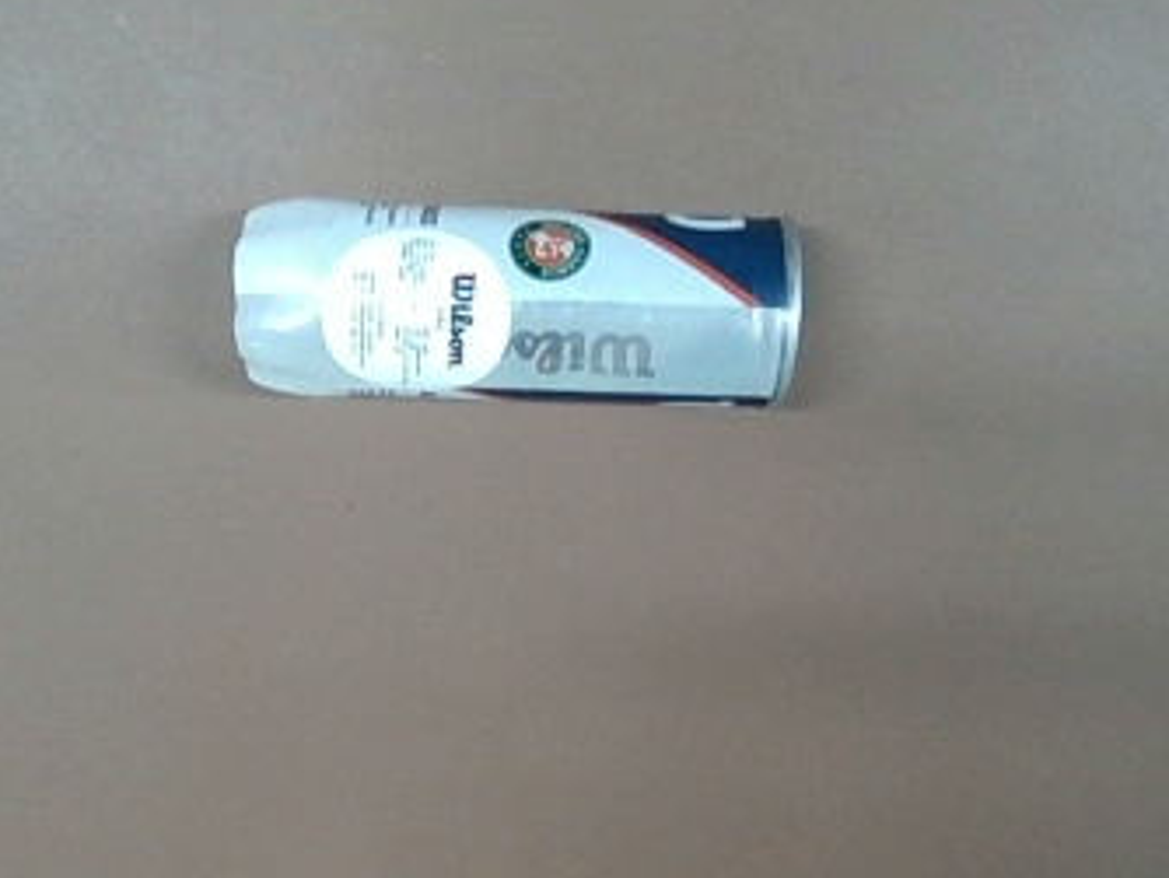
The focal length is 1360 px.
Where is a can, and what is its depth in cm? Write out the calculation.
Pixel: (365, 299)
Edge pixels: (235, 295), (798, 309)
Span in the image = sqrt((798 - 235)^2 + (309 - 295)^2) = 563 px
Physical span: about 21.1 cm
Depth = focal length * physical span / span in the image = 1360 * 21.1 / 563 = 51.0 cm
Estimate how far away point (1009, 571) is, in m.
0.610
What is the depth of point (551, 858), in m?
0.651
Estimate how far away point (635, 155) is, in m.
0.559
